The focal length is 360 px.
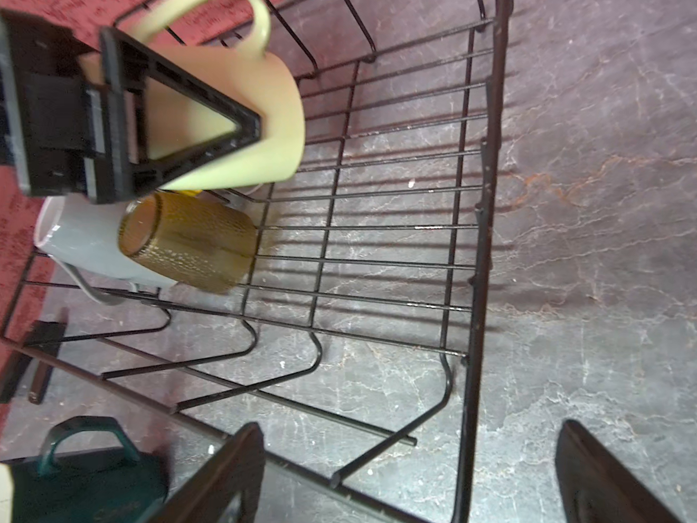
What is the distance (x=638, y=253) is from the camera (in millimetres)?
181

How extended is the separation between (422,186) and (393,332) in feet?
0.358

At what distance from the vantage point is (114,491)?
33.5 cm

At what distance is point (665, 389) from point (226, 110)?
270 millimetres

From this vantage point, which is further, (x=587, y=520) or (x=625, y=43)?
(x=625, y=43)

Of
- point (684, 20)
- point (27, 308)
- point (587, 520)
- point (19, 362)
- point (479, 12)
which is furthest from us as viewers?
point (27, 308)

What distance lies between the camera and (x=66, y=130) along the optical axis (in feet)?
0.527

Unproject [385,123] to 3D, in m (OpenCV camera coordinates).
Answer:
(0.035, -0.117, 0.315)

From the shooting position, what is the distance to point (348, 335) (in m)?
0.286

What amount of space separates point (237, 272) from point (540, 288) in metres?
0.247

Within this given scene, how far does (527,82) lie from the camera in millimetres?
242

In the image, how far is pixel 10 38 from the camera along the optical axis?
5.76 inches

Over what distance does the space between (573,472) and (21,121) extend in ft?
0.714

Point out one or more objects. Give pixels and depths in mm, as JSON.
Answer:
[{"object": "green mug", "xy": [260, 97], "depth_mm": 221}]

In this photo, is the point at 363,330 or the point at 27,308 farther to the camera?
the point at 27,308

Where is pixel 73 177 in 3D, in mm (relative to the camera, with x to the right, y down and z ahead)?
(-114, -34, 169)

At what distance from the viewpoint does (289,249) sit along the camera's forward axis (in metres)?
0.350

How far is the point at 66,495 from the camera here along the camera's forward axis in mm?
312
